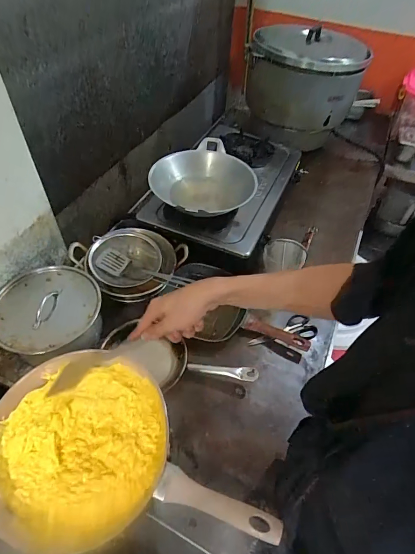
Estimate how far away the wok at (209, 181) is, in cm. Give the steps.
Edge pixels: (147, 178), (256, 178)
True size ≈ 34.2 cm
Size in pixels = 256 - 147 = 109 px
Focal length ≈ 340 px
Distance = focal length * true size / size in pixels = 340 * 34.2 / 109 = 106.7 cm
